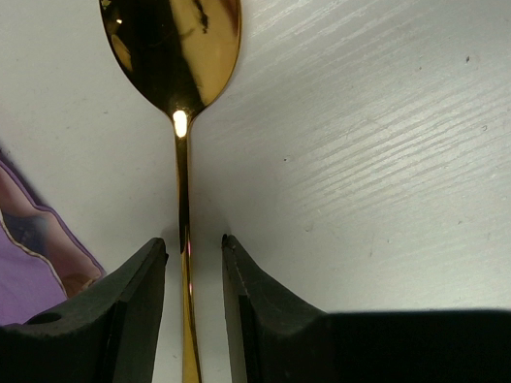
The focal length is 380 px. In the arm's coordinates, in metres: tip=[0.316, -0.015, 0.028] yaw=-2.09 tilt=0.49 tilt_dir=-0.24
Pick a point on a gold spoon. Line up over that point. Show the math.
Gold spoon: pixel (171, 11)
Where the gripper would land: (194, 239)
Offset right in the picture ~ -0.003 m
Offset up in the picture ~ 0.082 m
Picture right, in the arm's axes = (cos(yaw), sin(yaw)) = (cos(-2.09), sin(-2.09)) = (-0.496, -0.868)
Picture up, in the arm's axes = (-sin(yaw), cos(yaw)) = (0.868, -0.496)
Move = offset right * picture right + offset up * picture up = -0.003 * (-0.496, -0.868) + 0.082 * (0.868, -0.496) = (0.073, -0.038) m
Goal = tip + move = (0.316, -0.015) + (0.073, -0.038) = (0.389, -0.053) m
Distance to move = sqrt(0.073**2 + (-0.038)**2) = 0.082 m
Lined up before moving (within 0.02 m)? 0.082 >= 0.02, so no
